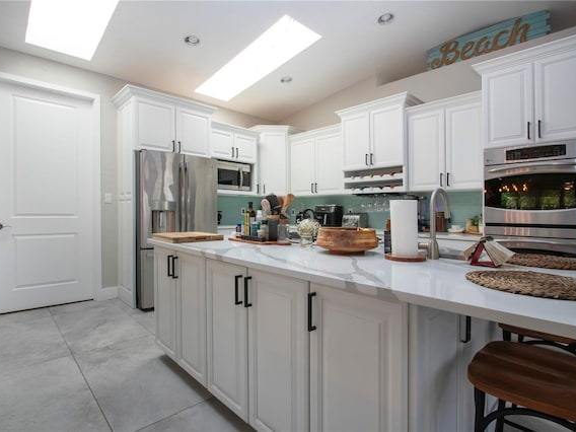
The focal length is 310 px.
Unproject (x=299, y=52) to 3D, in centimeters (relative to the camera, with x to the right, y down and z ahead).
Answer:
(15, -204, 380)

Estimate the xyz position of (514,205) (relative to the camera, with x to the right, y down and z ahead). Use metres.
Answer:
(1.97, -0.09, 2.62)

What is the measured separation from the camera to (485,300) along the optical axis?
2.44 ft

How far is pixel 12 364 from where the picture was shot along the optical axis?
2232mm

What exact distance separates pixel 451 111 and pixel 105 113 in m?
4.08

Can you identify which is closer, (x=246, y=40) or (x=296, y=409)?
(x=296, y=409)

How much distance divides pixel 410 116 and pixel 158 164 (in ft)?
9.89

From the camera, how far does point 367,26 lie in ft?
11.0

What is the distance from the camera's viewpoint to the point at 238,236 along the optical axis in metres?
2.26

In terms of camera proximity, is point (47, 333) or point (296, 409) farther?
point (47, 333)

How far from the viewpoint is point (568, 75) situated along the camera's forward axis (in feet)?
7.88

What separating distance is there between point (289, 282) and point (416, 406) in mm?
587

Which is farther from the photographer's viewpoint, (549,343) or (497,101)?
(497,101)

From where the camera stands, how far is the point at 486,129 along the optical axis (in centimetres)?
279

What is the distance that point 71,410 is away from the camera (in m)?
1.73

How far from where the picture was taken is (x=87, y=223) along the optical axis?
149 inches

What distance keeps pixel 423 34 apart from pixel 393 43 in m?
0.32

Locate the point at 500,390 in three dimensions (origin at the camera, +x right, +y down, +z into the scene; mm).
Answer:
(643, 529, 912)

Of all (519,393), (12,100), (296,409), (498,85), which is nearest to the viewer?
(519,393)

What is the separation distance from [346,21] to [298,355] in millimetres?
3390

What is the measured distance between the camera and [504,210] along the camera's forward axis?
2678 mm

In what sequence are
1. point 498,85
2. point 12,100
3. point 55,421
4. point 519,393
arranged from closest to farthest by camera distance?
1. point 519,393
2. point 55,421
3. point 498,85
4. point 12,100

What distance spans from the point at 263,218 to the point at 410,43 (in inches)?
119
